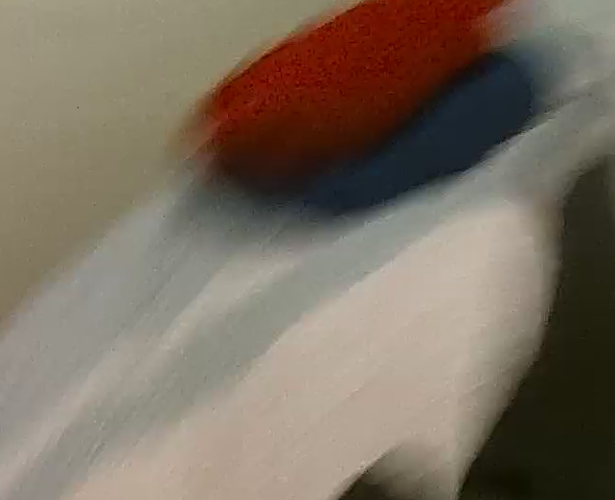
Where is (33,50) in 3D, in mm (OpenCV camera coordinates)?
(-519, -377, 1226)

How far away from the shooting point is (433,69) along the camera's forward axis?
52.2 cm

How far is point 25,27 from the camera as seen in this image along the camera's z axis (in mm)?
1208

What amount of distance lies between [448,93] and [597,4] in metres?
0.221

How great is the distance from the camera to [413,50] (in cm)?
51.8

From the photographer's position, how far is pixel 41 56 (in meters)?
1.236

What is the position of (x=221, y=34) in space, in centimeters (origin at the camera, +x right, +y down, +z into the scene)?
(-18.7, -43.1, 139.7)

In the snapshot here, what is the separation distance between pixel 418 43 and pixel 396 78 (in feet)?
0.119

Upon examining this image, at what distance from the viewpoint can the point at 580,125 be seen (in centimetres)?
45.7

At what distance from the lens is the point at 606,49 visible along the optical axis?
54.0cm

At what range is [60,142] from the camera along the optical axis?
50.72 inches

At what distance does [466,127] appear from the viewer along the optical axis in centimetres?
50.0

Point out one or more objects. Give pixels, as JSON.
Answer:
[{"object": "dark garment", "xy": [598, 329]}]

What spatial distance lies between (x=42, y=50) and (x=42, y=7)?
0.264 feet

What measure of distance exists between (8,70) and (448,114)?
39.03 inches
